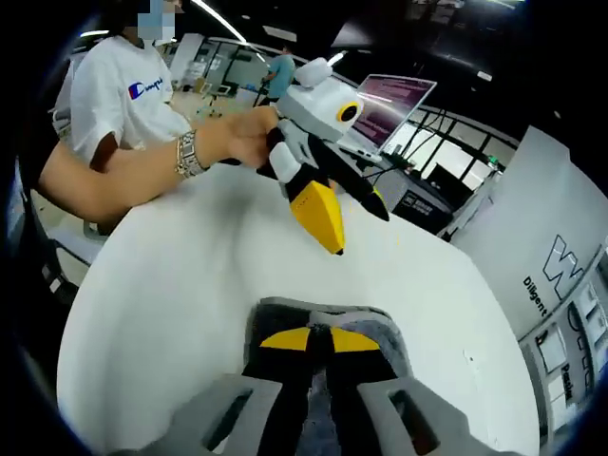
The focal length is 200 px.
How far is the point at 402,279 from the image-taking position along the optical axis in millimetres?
341

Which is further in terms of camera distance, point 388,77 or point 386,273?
point 388,77

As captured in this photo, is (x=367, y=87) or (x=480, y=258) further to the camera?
(x=480, y=258)

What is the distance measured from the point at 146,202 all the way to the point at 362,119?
0.542m

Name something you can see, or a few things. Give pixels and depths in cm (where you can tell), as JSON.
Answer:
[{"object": "grey towel", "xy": [324, 317]}, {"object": "white T-shirt", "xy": [123, 104]}, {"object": "laptop", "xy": [394, 100], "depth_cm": 38.9}]

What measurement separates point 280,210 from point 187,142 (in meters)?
0.184

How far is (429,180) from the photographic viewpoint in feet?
10.593

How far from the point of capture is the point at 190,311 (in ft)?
0.473

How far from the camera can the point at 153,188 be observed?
7.49 inches

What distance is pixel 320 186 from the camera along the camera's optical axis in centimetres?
13.4

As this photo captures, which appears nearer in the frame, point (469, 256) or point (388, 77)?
point (388, 77)

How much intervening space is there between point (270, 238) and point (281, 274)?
58 mm

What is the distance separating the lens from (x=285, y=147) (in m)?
0.140

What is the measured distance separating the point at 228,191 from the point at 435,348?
1.375ft

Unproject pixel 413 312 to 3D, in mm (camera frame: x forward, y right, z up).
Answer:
(285, 163, -124)

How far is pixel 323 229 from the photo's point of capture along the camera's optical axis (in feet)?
0.442

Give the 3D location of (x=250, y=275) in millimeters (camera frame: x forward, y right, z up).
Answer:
(206, -69, -42)

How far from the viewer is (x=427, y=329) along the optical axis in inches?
10.53
